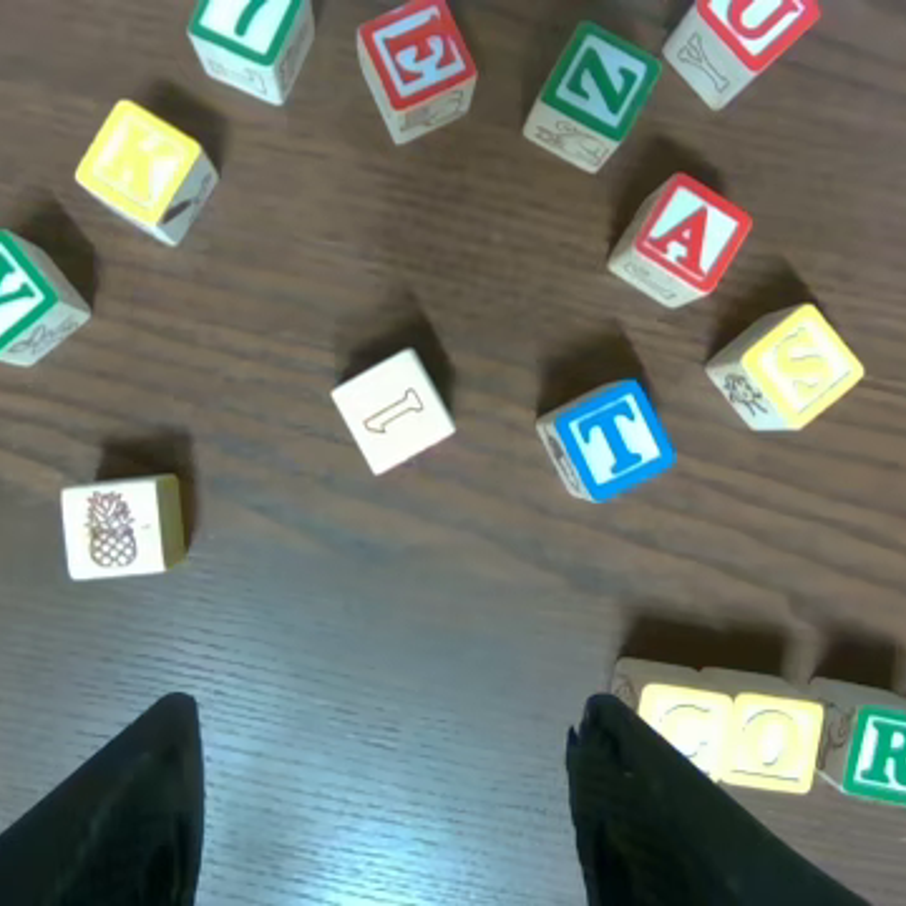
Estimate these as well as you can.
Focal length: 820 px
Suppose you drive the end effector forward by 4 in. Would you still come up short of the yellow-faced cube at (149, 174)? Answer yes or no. Yes
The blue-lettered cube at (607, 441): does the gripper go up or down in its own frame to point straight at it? Down
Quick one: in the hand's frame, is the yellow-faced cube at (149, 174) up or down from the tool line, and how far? 1.5 in up
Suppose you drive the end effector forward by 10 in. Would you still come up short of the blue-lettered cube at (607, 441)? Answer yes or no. No
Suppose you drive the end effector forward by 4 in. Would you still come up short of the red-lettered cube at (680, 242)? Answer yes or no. Yes
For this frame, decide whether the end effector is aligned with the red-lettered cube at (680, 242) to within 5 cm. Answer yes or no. No
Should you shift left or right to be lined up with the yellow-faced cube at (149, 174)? Left
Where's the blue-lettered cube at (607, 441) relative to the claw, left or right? Right
